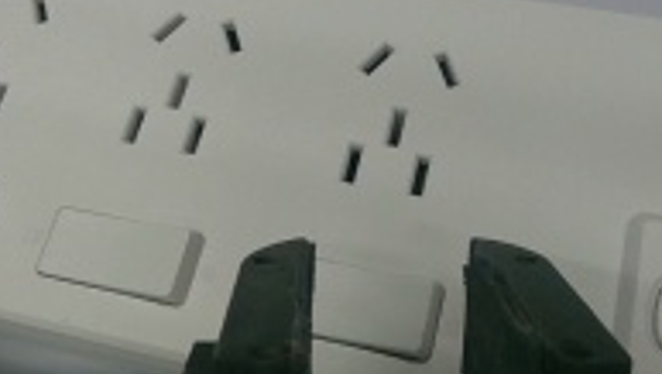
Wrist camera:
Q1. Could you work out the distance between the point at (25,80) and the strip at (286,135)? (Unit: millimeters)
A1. 57 mm

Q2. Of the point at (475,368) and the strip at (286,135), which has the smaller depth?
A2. the point at (475,368)

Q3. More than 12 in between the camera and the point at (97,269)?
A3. no

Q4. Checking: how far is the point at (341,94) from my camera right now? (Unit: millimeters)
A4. 146 mm

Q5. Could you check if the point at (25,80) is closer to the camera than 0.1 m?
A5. no

